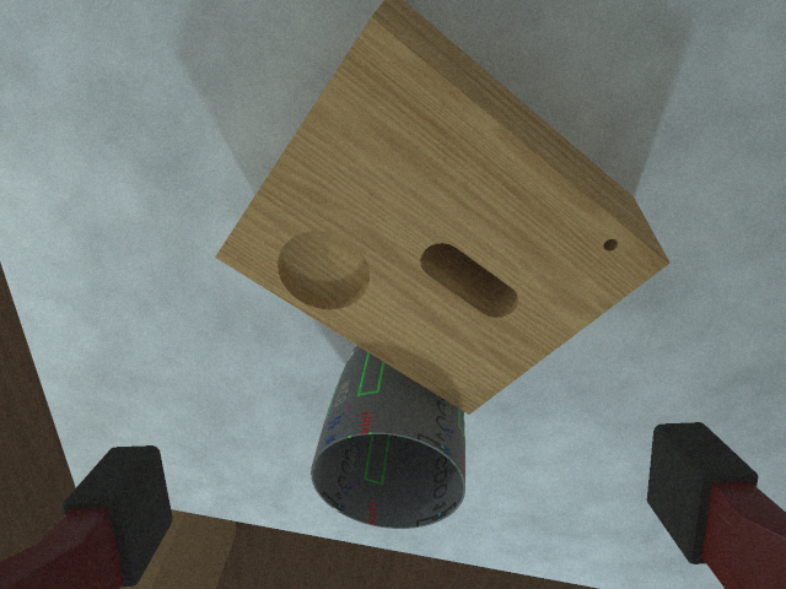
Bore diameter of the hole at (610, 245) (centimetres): 0.6 cm
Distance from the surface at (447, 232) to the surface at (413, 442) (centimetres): 19.9 cm
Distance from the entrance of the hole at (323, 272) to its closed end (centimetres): 1.0 cm
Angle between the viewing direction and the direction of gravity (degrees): 36°
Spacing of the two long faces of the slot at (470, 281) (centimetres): 2.1 cm
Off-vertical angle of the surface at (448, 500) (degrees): 0°
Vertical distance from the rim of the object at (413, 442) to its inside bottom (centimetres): 9.9 cm
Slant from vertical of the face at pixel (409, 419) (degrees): 0°
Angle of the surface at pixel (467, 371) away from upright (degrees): 90°
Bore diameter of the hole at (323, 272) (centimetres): 4.8 cm
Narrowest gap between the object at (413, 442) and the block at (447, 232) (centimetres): 0.5 cm
